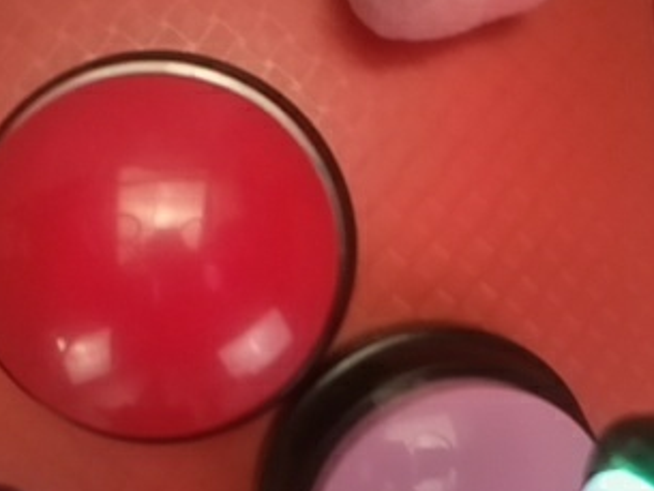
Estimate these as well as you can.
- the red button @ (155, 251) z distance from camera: 13.5 cm.
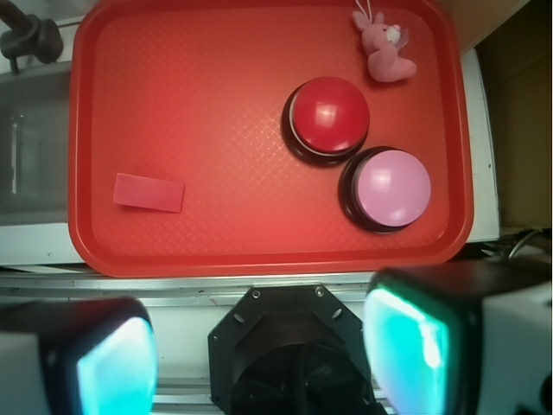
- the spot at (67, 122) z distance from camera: 29.3 cm.
